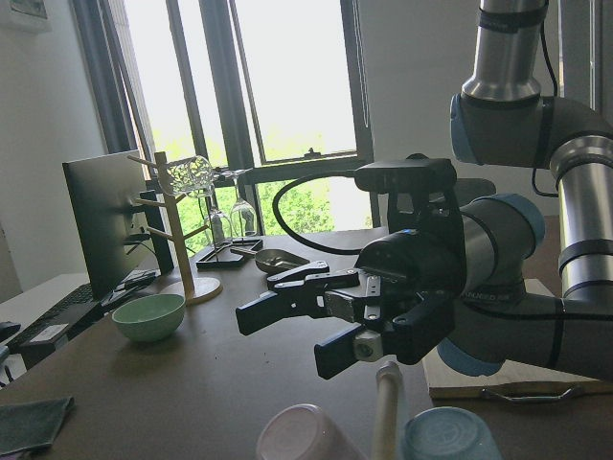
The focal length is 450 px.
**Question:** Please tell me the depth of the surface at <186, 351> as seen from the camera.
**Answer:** The camera sees the surface at <186, 351> at a depth of 777 millimetres.

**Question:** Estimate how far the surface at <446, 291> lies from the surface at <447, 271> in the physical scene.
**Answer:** Measured in 3D, the distance from the surface at <447, 271> to the surface at <446, 291> is 19 millimetres.

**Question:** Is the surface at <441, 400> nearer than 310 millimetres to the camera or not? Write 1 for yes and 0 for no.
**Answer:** 0

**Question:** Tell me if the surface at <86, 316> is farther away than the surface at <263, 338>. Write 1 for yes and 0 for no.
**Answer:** 1

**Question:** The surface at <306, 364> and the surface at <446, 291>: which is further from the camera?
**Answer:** Of the pair the surface at <306, 364> and the surface at <446, 291>, the one farther out is the surface at <306, 364>.

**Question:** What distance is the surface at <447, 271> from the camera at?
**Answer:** The z-distance from the camera to the surface at <447, 271> is 334 millimetres.

